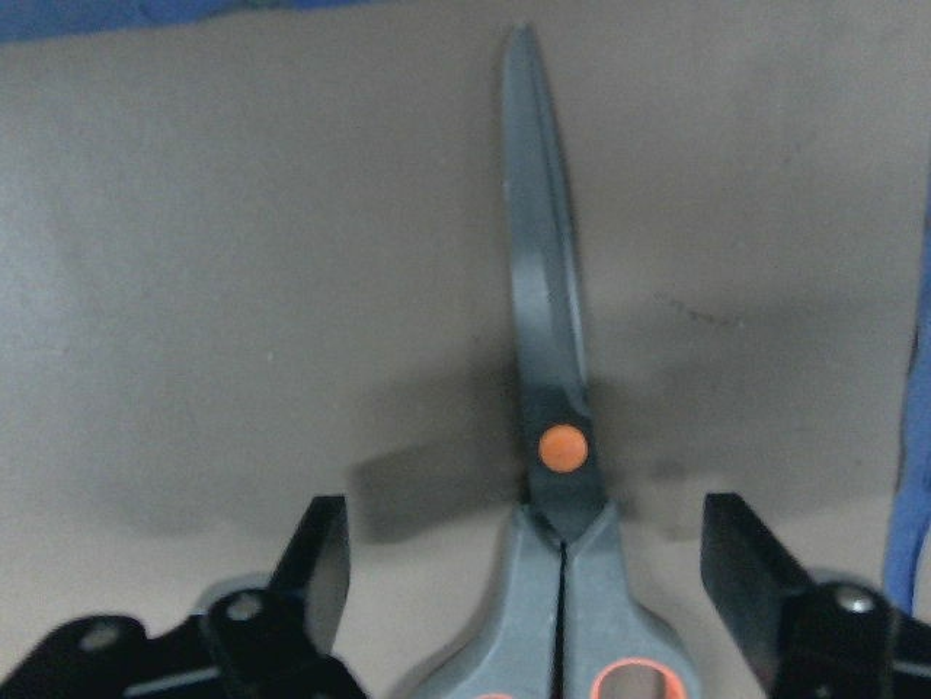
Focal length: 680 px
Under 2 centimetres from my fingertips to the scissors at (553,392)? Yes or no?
No
